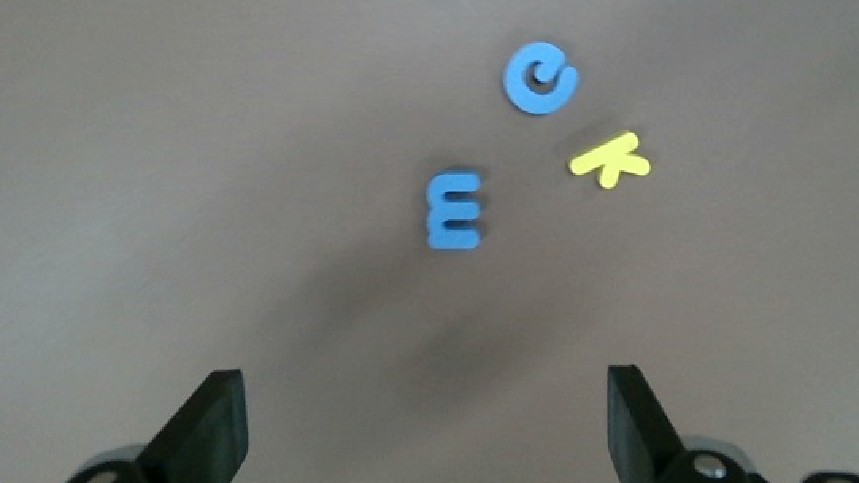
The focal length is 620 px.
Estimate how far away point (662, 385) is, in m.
0.31
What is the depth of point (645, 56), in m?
0.28
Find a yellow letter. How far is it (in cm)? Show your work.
Pixel: (610, 159)
Edges: (599, 145), (617, 182)
Span in the image = sqrt((617 - 599)^2 + (182 - 145)^2) = 41 px
True span ≈ 2.0 cm
Depth = focal length * true span / span in the image = 620 * 2.0 / 41 = 30.2 cm
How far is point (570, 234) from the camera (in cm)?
29.8
